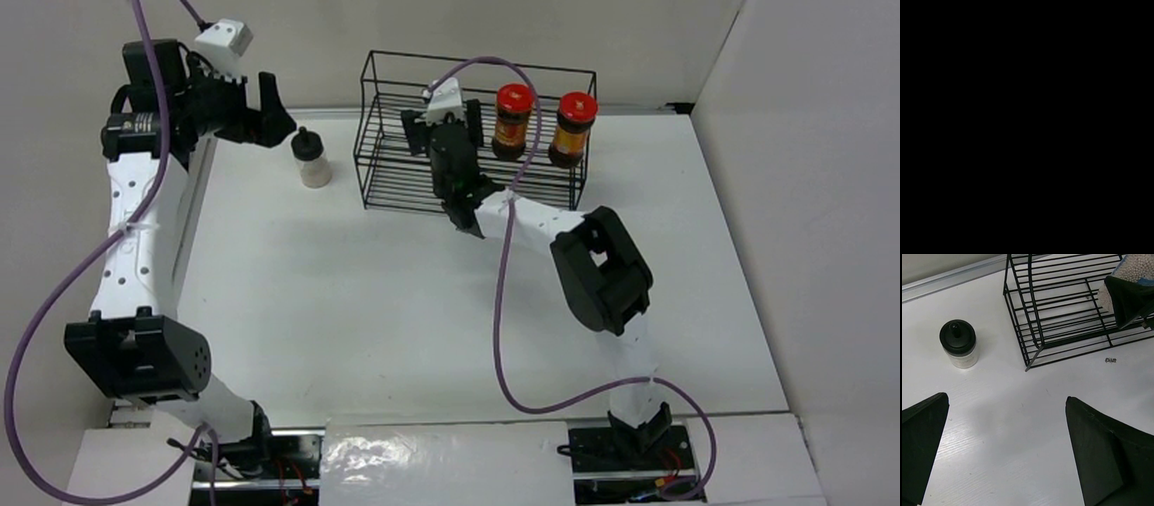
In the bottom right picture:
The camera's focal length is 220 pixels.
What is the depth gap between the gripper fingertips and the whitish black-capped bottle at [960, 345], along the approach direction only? about 19 cm
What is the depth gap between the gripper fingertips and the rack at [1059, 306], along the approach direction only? about 38 cm
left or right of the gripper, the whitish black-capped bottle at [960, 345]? left
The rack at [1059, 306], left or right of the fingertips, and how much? right 11 cm
